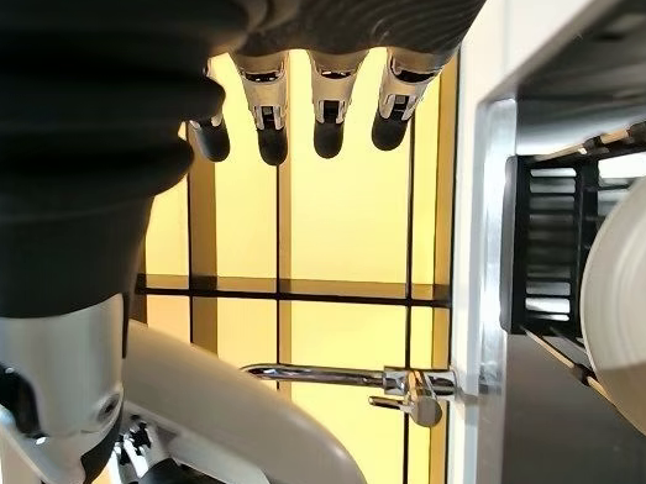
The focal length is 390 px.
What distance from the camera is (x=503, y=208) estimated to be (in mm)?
503

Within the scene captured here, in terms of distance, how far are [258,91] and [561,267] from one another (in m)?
0.428

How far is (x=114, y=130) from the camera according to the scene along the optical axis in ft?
0.177

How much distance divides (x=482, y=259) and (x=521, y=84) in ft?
0.696

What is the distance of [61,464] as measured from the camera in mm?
103

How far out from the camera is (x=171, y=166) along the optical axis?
0.214ft

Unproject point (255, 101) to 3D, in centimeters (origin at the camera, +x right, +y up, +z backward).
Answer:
(-2.6, 5.3, -14.9)

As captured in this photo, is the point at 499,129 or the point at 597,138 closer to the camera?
the point at 597,138

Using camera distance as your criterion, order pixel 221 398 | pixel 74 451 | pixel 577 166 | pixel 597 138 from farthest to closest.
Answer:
pixel 577 166 > pixel 597 138 > pixel 221 398 > pixel 74 451

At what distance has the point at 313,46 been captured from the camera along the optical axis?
92 mm

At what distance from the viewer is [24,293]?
0.200 feet

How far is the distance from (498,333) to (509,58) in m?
0.326

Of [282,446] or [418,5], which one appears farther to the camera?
[282,446]

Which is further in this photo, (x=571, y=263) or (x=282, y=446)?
(x=571, y=263)

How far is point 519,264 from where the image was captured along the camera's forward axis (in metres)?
0.476

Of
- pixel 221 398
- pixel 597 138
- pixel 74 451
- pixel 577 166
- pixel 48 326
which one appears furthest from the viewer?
pixel 577 166

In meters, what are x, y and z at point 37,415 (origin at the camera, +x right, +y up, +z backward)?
(-0.067, -0.041, -0.084)

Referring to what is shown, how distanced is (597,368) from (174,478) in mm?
293

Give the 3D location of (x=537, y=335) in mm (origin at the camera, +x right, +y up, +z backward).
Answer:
(208, -92, -408)

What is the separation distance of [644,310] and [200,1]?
0.334 meters

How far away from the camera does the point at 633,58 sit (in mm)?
380

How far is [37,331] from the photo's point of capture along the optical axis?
68mm

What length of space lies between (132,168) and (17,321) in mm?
37
